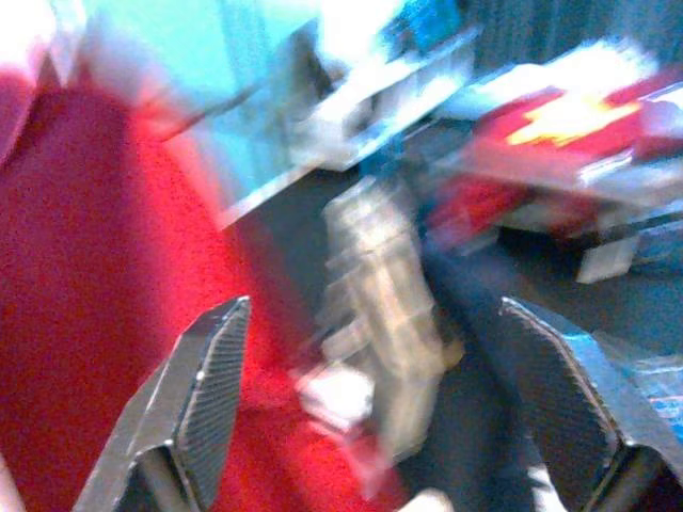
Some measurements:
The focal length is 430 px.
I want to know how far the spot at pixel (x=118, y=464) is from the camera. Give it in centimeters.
6.7 cm
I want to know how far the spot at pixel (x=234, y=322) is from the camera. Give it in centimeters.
10.0 cm
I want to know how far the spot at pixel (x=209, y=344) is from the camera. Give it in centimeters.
8.8 cm
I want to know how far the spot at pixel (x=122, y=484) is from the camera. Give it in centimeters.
6.4 cm
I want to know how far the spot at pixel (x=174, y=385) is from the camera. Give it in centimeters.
7.9 cm
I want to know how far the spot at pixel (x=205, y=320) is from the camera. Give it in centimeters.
10.0 cm
